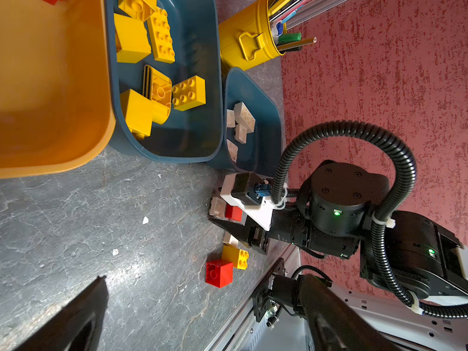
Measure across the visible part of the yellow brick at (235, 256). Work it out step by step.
Real size ≈ 4.8 cm
Endpoints: (222, 253), (247, 260)
Apparent size = √((247 - 222)² + (260 - 253)²) = 26 px
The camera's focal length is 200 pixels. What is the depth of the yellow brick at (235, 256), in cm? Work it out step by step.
Depth = focal length · real size / apparent size = 200 · 4.8 / 26 = 36.9 cm
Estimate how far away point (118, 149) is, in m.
0.215
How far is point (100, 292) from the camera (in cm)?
8.8
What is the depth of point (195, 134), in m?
0.309
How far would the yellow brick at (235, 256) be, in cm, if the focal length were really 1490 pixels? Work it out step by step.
Depth = focal length · real size / apparent size = 1490 · 4.8 / 26 = 275.1 cm
